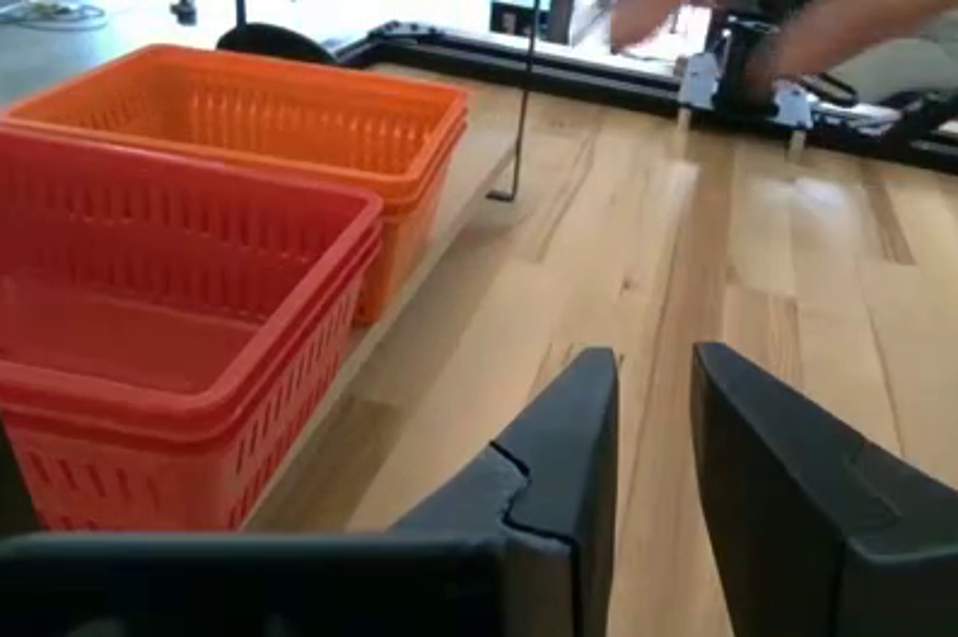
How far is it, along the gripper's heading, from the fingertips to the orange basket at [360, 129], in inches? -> 10.6 in.
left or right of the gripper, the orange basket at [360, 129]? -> Left.
